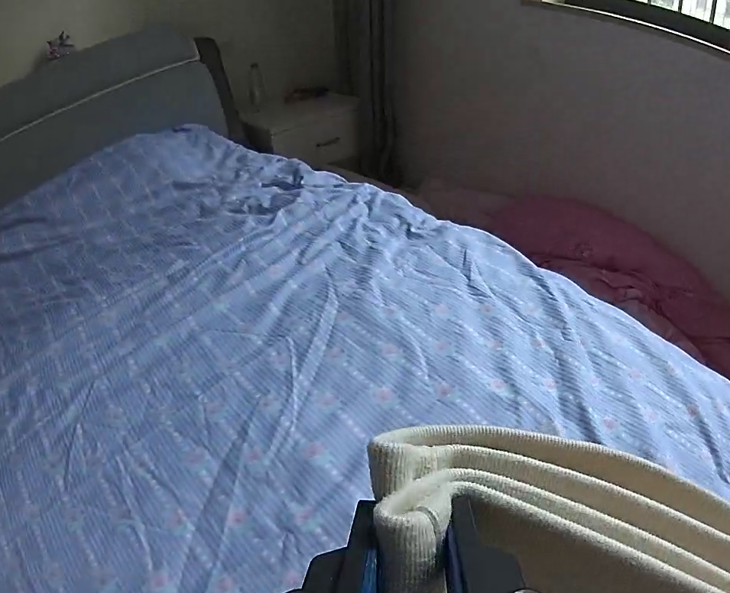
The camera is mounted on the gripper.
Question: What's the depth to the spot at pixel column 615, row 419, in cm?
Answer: Somewhere near 47.1 centimetres.

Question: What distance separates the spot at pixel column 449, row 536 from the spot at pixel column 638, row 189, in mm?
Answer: roughly 1430 millimetres

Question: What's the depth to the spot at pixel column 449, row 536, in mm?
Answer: Approximately 94 millimetres.

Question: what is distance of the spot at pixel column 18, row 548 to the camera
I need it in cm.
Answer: Approximately 36.3 centimetres.

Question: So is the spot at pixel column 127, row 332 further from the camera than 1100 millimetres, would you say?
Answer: No.

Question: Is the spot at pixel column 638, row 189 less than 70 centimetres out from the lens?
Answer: No.

